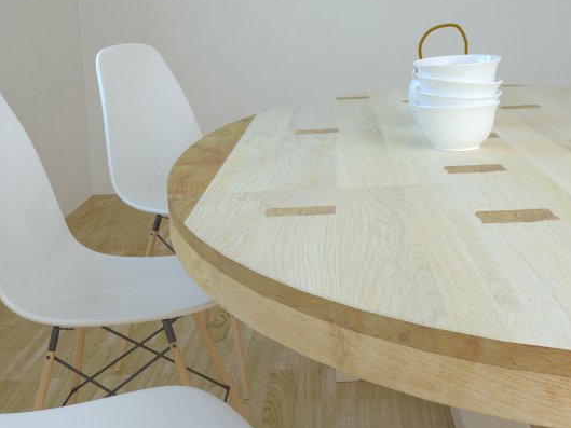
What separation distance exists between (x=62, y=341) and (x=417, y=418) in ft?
3.97

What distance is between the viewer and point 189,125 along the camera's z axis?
9.45 ft

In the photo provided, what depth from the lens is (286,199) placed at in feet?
4.34

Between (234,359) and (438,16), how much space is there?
2.81 metres

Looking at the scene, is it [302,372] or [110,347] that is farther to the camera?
[110,347]

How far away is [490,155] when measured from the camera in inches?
62.2

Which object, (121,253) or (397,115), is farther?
(121,253)

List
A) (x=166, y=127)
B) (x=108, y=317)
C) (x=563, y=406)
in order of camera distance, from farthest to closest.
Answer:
(x=166, y=127), (x=108, y=317), (x=563, y=406)

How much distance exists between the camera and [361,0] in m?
4.98

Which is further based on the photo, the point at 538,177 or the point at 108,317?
the point at 108,317

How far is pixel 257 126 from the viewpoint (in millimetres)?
2111

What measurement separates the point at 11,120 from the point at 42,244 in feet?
0.85

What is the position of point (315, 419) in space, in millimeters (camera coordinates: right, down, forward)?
(73, 490, 2350)

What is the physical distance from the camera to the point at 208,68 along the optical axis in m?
5.10

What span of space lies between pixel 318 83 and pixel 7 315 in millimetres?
2357

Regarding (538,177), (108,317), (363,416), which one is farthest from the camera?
(363,416)

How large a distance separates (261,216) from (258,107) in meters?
3.94

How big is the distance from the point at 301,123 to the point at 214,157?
17.8 inches

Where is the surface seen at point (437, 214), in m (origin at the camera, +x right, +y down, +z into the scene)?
(0.19, 0.00, 1.19)

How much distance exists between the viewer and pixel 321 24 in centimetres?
502

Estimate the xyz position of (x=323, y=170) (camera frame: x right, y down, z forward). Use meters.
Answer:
(0.06, -0.07, 1.53)

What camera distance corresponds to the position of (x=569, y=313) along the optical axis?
808mm

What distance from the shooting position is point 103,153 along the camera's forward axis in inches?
206
